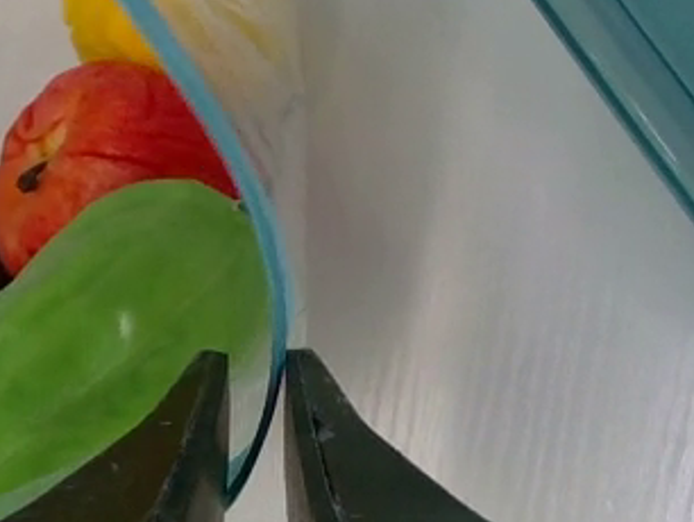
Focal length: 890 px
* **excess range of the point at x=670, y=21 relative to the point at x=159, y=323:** 4 inches
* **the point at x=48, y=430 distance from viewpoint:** 6 inches
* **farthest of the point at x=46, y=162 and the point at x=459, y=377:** the point at x=459, y=377
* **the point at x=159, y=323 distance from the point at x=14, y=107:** 7 inches
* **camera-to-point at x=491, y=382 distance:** 11 inches
